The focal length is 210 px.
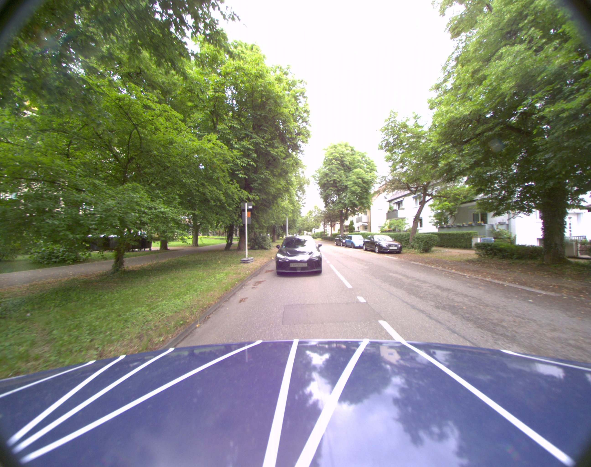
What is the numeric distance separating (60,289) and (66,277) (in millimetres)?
2187

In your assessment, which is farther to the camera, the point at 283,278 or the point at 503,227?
the point at 503,227

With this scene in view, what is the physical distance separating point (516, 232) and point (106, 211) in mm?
23049

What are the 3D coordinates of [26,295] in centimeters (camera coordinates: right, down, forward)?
(-679, 151, 522)

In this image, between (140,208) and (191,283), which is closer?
(140,208)

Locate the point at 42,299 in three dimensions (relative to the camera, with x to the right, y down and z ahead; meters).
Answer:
(-5.86, 1.48, 4.80)

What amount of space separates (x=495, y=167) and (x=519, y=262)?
4.84m

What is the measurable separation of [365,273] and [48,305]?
29.5ft

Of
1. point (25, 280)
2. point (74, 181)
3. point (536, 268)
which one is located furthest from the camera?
point (536, 268)

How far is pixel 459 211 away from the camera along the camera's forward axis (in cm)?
2029

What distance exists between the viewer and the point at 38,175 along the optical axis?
381 centimetres

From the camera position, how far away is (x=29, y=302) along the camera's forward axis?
4.68 metres

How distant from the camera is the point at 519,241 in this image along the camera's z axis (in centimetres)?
1533

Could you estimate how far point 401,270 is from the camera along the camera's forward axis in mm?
9066

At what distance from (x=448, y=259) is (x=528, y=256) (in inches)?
146

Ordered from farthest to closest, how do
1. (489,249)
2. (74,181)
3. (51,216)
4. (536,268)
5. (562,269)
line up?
(489,249) > (536,268) > (562,269) > (74,181) > (51,216)

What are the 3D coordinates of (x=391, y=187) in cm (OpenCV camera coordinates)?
(749, -381, 1647)

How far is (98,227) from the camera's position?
3.77 m

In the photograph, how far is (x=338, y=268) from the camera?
1001 centimetres

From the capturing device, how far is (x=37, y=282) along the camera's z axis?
21.4 ft

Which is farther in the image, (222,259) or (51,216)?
(222,259)

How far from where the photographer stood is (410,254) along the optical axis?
15.3m

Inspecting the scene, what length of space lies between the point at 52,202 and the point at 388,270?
10.2 metres
